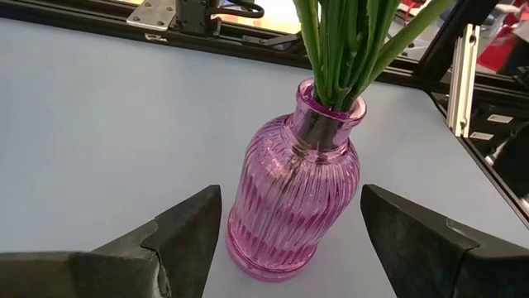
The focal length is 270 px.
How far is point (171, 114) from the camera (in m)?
0.272
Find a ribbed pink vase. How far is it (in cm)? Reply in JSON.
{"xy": [300, 175], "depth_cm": 11.8}
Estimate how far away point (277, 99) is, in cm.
32.9
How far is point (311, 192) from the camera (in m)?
0.119
